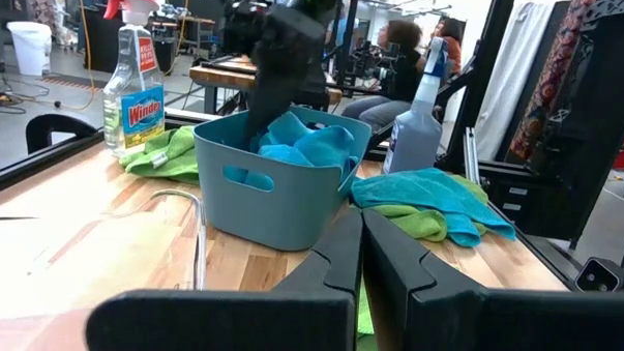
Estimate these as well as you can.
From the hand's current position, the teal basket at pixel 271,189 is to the left.
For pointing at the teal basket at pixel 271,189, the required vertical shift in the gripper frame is down.
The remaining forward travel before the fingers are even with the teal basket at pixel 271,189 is 24.6 centimetres.
